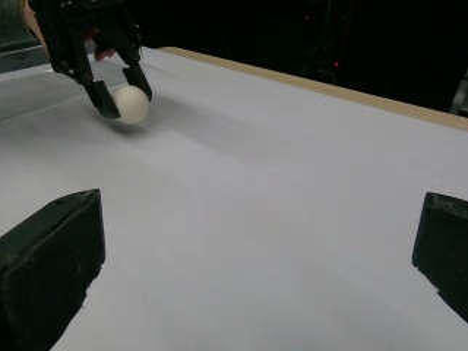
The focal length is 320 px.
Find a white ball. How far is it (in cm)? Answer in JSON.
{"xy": [130, 98], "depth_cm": 32.3}
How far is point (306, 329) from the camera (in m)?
0.171
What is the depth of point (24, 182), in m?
0.289
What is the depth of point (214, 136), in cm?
35.0
